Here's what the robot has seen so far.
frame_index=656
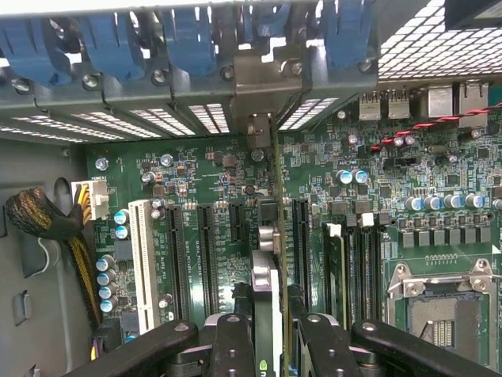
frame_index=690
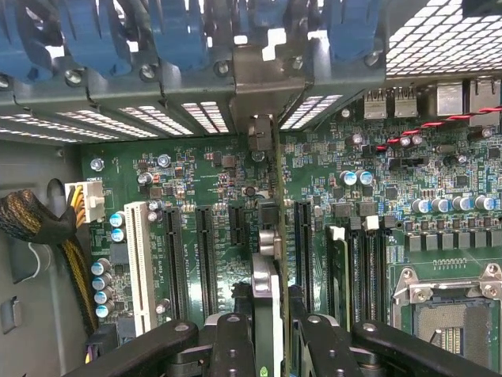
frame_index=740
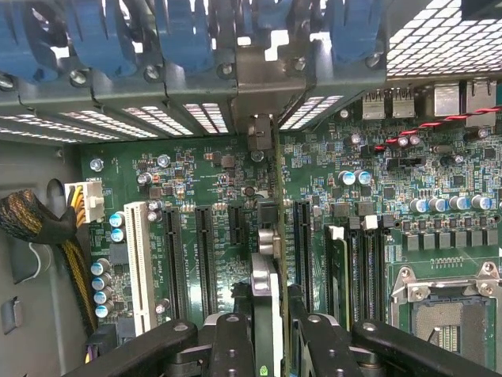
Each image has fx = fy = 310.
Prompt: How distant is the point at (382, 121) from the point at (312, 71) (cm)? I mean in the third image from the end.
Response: 12.7 centimetres

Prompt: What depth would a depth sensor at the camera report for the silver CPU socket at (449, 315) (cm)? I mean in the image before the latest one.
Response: 20.1 centimetres

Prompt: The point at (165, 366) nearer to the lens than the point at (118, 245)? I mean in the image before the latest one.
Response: yep

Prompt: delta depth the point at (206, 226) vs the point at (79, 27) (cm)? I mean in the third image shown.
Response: 12.7 centimetres

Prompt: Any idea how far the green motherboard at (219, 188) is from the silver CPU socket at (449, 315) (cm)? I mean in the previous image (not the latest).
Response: 17.2 centimetres

